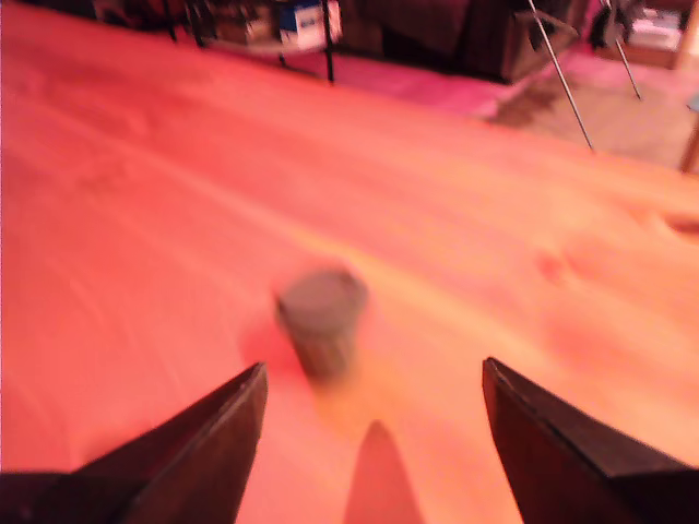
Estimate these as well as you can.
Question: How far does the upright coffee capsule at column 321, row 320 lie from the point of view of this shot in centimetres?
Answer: Roughly 16.7 centimetres from the viewpoint.

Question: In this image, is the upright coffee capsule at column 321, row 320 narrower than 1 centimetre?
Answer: no

